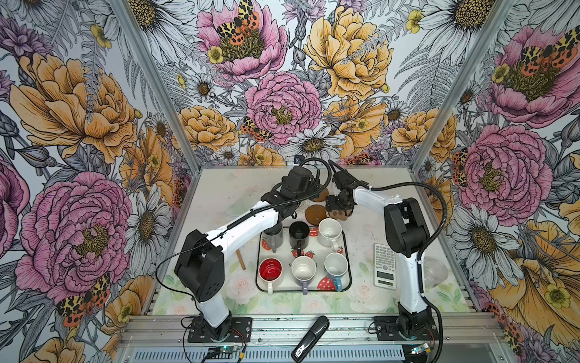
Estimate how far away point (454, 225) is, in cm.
98.4
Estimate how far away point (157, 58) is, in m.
0.866
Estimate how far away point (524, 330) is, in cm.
68.0
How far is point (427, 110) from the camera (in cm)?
104.1
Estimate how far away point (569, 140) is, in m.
0.575
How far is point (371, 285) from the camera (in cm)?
84.8
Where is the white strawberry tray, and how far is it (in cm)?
(315, 266), 80.3 cm
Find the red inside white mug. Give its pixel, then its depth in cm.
(270, 269), 86.0 cm
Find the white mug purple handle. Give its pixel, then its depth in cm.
(303, 268), 87.8 cm
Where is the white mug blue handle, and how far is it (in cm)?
(335, 263), 86.6 cm
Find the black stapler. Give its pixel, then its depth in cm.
(322, 324), 70.9 cm
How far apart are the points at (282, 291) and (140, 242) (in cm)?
54.3
